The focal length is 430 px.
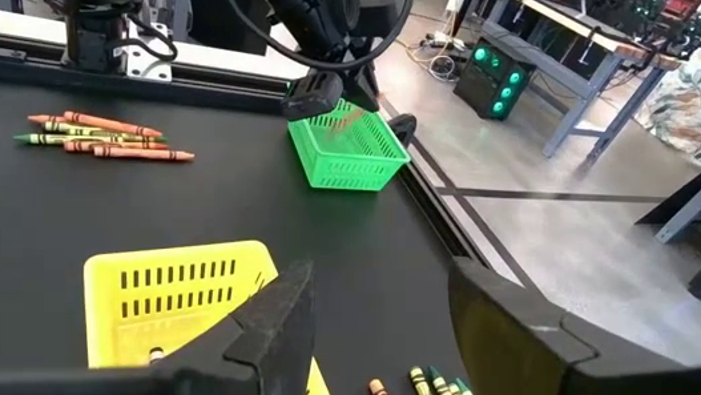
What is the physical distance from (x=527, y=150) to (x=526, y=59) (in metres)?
0.693

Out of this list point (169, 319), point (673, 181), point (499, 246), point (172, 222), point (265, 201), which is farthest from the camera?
point (673, 181)

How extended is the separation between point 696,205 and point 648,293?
0.773 metres

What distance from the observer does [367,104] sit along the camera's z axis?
467mm

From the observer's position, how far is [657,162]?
3.898 meters

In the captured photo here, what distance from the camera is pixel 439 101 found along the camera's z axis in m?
3.376

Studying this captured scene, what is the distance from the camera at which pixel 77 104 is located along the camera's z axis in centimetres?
46.4

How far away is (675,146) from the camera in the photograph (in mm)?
4387

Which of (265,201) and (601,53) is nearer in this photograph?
(265,201)

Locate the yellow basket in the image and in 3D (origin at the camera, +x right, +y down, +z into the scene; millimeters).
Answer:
(169,298), at (-124, 70, 290)

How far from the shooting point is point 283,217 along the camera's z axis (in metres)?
0.427

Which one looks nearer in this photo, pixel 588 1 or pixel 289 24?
pixel 289 24

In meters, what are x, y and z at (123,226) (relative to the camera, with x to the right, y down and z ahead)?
(-0.190, 0.025, 0.353)

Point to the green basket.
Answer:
(347, 150)

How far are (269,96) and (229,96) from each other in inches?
2.14

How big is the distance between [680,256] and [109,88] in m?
3.079

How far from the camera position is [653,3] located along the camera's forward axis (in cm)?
287.9

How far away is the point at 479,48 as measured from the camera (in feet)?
11.400

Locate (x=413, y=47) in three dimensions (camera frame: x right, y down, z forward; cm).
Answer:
(59.2, -142.8, 416.2)
